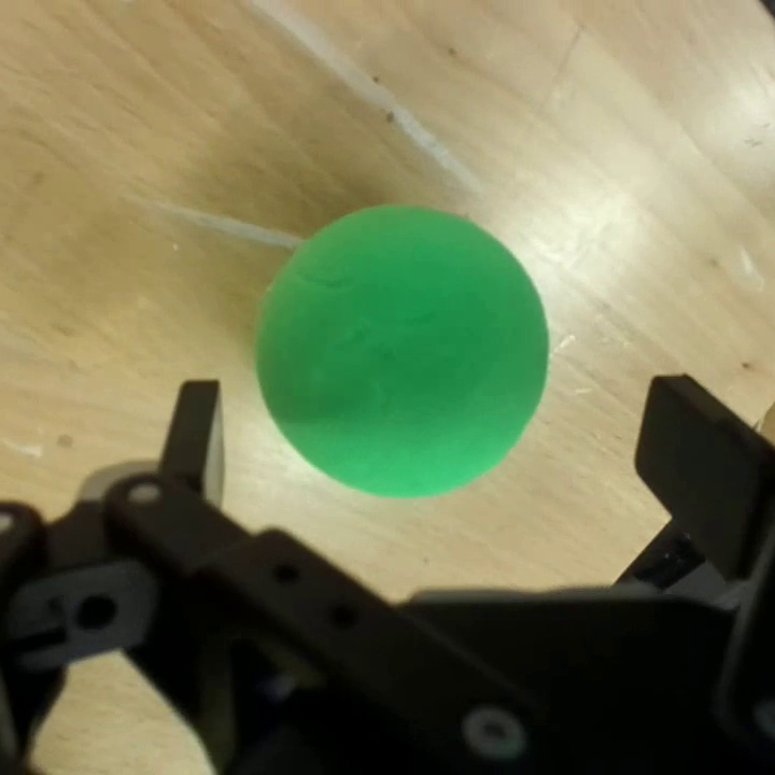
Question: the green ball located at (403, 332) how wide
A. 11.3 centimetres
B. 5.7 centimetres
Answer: B

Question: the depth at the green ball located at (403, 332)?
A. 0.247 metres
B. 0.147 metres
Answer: B

